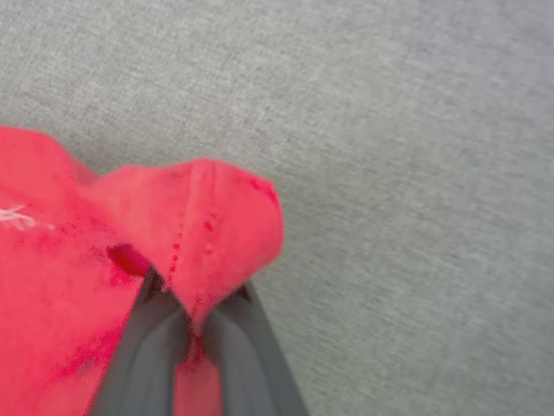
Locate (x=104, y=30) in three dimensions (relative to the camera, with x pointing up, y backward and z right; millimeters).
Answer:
(73, -166, -70)

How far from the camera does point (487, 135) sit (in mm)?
173

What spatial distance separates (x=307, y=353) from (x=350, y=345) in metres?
0.015

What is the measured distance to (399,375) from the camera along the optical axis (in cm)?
15.6

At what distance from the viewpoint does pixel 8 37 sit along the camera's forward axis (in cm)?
16.3

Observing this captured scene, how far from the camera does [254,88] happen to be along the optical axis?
167 millimetres

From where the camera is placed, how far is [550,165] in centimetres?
17.4

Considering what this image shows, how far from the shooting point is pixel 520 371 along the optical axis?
0.161 metres

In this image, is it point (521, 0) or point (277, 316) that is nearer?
point (277, 316)

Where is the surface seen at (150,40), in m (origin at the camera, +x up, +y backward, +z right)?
(0.067, -0.167, -0.050)

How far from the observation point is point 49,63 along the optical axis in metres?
0.162

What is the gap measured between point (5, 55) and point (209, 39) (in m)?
0.085

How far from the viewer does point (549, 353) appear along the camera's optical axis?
0.533 ft

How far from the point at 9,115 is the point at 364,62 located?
14.2 cm

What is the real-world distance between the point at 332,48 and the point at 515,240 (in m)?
0.095

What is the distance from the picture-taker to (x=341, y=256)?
0.160 meters

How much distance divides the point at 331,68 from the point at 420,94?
0.112 feet

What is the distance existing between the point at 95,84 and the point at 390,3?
12.1 centimetres

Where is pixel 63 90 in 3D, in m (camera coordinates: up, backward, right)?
(0.048, -0.160, -0.085)
